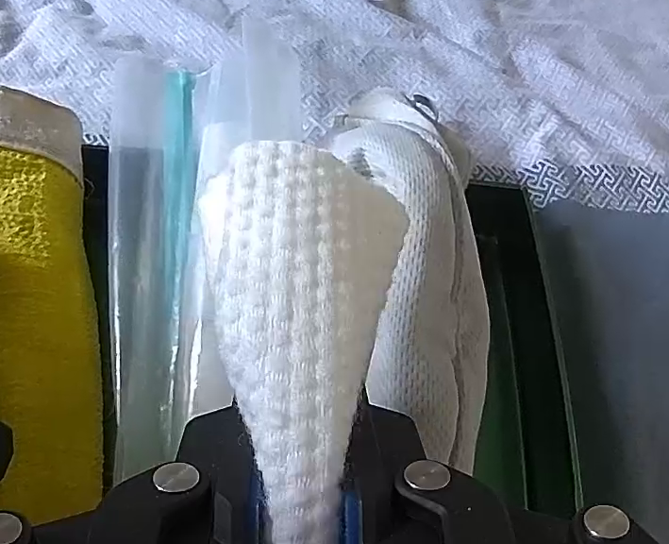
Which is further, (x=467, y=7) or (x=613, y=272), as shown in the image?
(x=467, y=7)

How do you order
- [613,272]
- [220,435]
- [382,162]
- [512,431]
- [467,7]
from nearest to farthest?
[220,435]
[382,162]
[512,431]
[613,272]
[467,7]

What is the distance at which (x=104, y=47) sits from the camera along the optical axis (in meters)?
0.29

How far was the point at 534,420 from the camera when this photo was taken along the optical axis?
0.631 feet

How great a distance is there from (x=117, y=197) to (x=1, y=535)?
15.0 cm

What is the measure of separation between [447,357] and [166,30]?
0.26 m

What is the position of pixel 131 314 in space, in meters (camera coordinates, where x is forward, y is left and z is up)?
(0.174, 0.062, -0.014)

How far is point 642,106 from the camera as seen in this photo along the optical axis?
32.2 cm

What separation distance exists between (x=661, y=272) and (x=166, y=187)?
0.22 metres

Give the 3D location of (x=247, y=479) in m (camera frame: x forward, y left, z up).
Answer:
(0.085, 0.013, -0.032)

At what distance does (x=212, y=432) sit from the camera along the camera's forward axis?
0.311 feet

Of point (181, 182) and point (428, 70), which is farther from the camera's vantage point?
point (428, 70)

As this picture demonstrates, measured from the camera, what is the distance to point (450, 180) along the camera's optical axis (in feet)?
0.54

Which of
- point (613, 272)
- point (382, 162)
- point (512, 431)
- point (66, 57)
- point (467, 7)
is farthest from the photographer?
point (467, 7)

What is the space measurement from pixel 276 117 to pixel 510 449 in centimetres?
15.1

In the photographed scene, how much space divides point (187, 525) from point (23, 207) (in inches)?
5.51

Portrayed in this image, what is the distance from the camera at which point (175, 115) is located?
0.22 metres

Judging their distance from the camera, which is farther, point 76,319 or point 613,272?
point 613,272

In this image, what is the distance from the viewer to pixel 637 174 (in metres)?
0.28

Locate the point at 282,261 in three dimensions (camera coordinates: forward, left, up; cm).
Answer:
(10.0, 0.9, 0.2)

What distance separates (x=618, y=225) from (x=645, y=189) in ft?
0.12

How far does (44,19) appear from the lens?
1.019 feet

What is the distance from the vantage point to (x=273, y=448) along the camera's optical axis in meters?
0.09
